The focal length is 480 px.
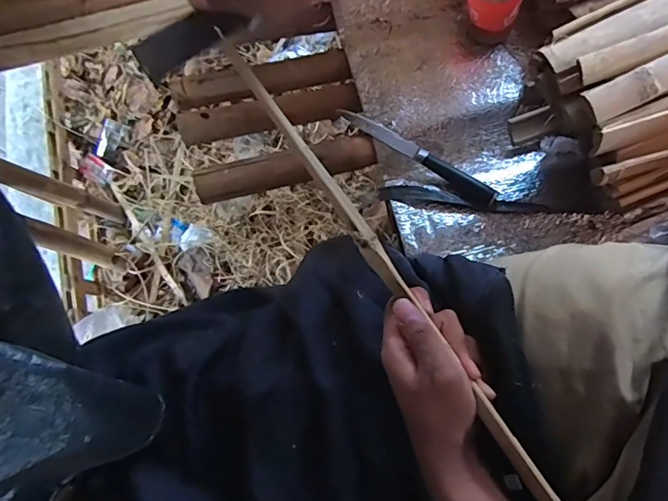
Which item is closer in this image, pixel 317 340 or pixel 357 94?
pixel 317 340

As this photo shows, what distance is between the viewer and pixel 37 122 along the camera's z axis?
1399mm

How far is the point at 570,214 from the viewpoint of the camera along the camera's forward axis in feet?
1.806

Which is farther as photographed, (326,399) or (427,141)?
(427,141)

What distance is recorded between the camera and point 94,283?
118.5cm

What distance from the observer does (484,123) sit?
601mm

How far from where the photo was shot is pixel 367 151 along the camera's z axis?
23.84 inches

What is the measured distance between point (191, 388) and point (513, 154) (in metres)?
0.456

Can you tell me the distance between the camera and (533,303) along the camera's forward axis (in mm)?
394

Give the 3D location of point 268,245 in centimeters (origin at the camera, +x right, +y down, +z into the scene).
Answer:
(-14.2, -1.2, 107.7)

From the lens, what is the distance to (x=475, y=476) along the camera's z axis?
1.147ft

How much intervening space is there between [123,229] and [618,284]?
1117 mm

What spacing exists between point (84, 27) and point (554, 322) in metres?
0.624

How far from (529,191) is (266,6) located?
0.353m

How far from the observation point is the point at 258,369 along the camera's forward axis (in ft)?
1.583

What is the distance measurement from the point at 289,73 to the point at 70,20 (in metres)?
0.261

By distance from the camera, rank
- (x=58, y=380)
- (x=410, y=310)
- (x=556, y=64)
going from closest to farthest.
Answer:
(x=410, y=310)
(x=58, y=380)
(x=556, y=64)

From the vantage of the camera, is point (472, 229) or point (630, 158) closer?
point (630, 158)

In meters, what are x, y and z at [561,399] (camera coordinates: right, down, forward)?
(0.179, 0.117, 0.364)

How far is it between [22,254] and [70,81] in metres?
0.996

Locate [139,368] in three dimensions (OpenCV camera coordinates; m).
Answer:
(-0.201, 0.123, 0.519)

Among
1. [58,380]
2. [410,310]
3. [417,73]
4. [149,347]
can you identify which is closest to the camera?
[410,310]

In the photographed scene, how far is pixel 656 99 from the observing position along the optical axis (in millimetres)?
434
